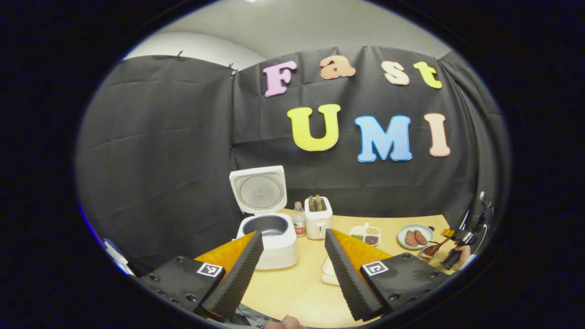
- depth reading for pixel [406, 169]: 73.0 cm
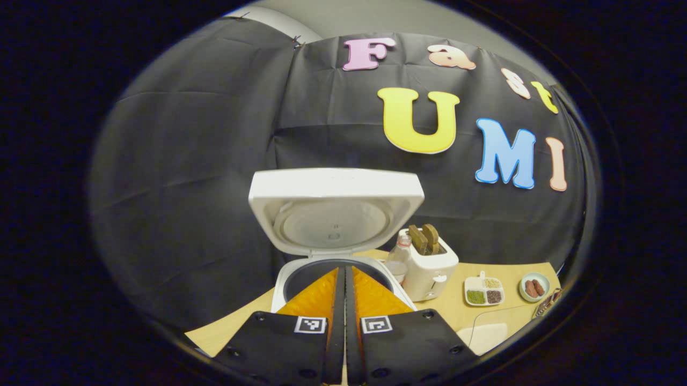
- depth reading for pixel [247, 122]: 64.9 cm
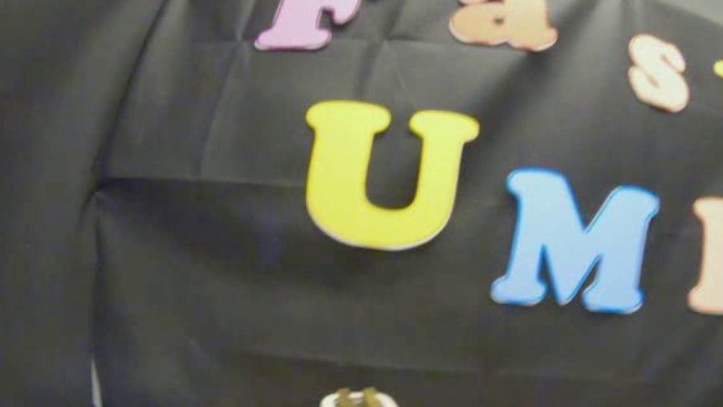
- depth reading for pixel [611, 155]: 81.1 cm
